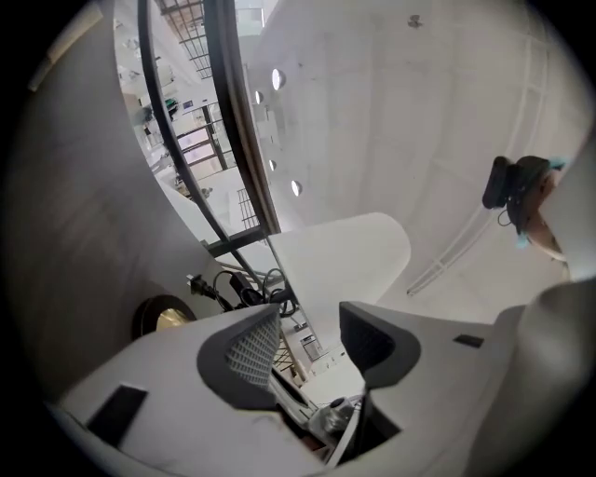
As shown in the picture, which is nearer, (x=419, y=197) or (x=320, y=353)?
(x=419, y=197)

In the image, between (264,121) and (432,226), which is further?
(264,121)

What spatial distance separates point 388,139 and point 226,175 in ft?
21.548

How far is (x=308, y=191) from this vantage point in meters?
5.602

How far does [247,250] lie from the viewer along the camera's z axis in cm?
265.2

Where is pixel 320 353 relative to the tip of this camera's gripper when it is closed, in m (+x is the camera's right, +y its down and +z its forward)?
(0.460, 3.469, 3.391)

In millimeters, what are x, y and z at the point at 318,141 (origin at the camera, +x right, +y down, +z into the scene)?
(419, -3150, 4090)

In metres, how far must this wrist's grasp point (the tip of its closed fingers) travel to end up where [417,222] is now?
3.191

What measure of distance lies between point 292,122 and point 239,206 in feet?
13.236

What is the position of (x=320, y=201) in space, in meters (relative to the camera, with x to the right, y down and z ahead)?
(0.595, -1.340, 5.241)

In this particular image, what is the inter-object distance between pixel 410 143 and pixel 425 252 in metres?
2.148

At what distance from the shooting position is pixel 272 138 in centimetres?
508.0

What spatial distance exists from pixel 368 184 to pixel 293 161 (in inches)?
151.01

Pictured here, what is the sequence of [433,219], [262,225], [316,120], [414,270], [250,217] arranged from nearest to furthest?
[262,225], [433,219], [414,270], [316,120], [250,217]

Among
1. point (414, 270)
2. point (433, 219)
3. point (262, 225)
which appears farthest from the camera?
point (414, 270)

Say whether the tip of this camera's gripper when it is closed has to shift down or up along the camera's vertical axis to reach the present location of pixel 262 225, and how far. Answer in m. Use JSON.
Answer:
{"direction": "up", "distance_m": 0.099}

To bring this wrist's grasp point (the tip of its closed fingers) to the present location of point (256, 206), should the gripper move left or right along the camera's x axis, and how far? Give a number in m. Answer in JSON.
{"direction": "left", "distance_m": 0.191}

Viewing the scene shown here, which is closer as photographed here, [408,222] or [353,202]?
[408,222]

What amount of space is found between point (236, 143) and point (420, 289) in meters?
3.815

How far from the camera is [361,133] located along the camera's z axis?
2.658 metres

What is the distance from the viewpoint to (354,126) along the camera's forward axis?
2.706 metres

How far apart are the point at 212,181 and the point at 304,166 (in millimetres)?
4271

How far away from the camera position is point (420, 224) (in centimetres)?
232.0

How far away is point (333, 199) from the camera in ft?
16.137

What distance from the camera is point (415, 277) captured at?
9.098 feet

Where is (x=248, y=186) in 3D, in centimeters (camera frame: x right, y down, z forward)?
(-19.6, -17.2, 44.8)

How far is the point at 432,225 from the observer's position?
2076 millimetres
